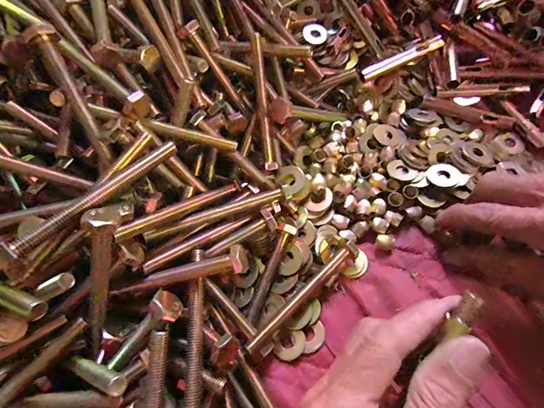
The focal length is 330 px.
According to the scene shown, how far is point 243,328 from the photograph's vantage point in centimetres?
22.5

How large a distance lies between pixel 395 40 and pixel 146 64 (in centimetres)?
24.7

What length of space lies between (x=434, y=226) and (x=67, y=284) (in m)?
0.25

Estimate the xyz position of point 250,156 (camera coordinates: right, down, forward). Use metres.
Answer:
(-0.018, -0.041, 0.284)

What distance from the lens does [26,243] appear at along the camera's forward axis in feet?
0.54

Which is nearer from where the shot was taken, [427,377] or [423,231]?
[427,377]

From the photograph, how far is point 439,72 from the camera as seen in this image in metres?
0.31

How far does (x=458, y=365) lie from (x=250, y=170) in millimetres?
177

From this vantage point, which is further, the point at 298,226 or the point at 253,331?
the point at 298,226

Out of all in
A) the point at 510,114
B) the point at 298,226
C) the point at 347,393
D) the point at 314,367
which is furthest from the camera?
the point at 510,114

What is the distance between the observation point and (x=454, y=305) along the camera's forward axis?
16.4 centimetres

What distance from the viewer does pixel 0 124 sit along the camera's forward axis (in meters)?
0.23

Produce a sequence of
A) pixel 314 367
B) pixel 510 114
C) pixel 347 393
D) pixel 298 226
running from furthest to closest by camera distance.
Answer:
pixel 510 114 → pixel 298 226 → pixel 314 367 → pixel 347 393

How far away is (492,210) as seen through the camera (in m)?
0.20

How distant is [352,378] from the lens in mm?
150

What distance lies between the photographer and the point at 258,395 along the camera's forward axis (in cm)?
21.1

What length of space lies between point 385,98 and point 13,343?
0.33 m

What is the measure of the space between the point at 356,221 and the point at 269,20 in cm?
18.6

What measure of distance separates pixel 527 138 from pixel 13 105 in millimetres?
412

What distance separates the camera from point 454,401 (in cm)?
14.2

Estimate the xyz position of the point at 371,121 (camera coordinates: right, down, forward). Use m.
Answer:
(0.094, -0.078, 0.305)

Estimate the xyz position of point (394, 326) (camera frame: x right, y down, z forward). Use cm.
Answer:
(6.0, 6.0, 15.8)

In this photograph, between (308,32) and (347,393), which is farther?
(308,32)
